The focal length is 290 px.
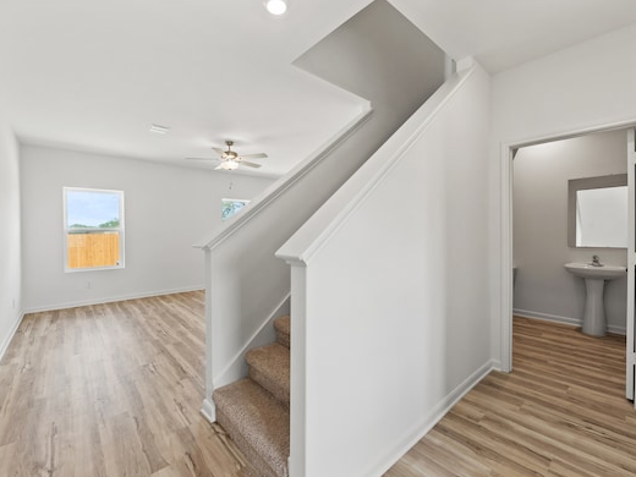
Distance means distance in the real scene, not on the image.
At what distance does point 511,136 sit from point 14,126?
561 centimetres

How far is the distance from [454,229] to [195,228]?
5.51m

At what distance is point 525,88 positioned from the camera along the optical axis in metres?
2.44

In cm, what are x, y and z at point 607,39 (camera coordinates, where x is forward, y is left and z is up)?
(209, -200, 138)

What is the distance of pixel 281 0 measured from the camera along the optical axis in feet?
5.63

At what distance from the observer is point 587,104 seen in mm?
2172

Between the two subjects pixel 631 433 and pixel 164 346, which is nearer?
pixel 631 433

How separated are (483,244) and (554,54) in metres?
1.53

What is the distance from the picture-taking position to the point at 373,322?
149 cm

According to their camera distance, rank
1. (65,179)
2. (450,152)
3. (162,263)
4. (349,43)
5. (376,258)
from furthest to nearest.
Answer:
(162,263)
(65,179)
(349,43)
(450,152)
(376,258)

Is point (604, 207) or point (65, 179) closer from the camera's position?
point (604, 207)

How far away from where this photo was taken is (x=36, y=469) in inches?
60.7

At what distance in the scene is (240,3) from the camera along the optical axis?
175cm

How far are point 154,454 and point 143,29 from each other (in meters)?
2.68

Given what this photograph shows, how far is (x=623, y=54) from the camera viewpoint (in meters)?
2.04

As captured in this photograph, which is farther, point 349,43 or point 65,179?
point 65,179

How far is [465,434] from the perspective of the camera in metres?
1.83

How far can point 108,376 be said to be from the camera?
100 inches

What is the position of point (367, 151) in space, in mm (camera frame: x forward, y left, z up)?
(2966, -493, 882)

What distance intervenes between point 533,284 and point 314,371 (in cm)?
417

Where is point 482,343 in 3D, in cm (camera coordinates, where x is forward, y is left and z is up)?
(251, -137, -87)

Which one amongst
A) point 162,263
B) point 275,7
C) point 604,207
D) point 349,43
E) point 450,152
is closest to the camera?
point 275,7

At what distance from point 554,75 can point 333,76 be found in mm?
1753
